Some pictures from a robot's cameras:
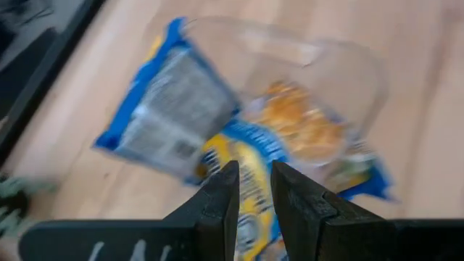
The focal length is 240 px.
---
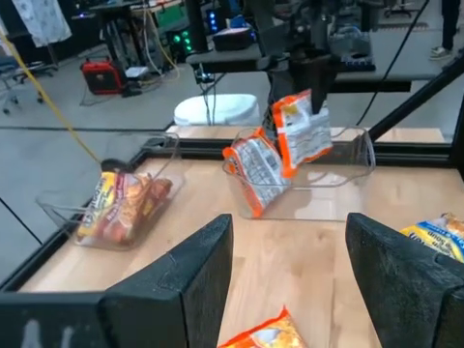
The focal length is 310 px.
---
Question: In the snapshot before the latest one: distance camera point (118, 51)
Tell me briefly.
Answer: Looking through the camera, point (118, 51) is about 35.7 centimeters away.

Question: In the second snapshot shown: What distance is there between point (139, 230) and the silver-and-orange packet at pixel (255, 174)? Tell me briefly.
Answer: From point (139, 230) to the silver-and-orange packet at pixel (255, 174) it is 23.2 centimeters.

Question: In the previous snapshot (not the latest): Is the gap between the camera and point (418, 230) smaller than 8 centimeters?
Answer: Yes

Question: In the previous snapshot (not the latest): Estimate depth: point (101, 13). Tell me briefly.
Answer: Relative to the camera, point (101, 13) sits at a depth of 39.2 centimeters.

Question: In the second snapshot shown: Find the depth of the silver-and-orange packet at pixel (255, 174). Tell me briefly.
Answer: The camera is separated from the silver-and-orange packet at pixel (255, 174) by 56.9 centimeters.

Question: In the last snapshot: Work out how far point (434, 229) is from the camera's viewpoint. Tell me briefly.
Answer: In camera coordinates, point (434, 229) has a depth of 43.8 centimeters.

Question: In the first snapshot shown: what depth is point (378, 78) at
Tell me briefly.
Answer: Measured from the camera, point (378, 78) is 25.9 centimeters away.

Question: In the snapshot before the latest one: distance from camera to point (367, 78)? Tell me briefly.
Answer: Relative to the camera, point (367, 78) sits at a depth of 26.1 centimeters.

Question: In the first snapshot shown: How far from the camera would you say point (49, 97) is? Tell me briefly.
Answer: The distance from the camera to point (49, 97) is 35.8 centimeters.

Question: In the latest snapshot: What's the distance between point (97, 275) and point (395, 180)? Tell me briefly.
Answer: From point (97, 275) to point (395, 180) it is 57.2 centimeters.

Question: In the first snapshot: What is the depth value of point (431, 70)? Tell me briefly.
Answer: From the lens, point (431, 70) is about 24.9 centimeters away.

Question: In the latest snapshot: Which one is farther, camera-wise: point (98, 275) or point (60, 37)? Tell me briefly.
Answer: From the camera's viewpoint, the farther of point (98, 275) and point (60, 37) is point (60, 37).

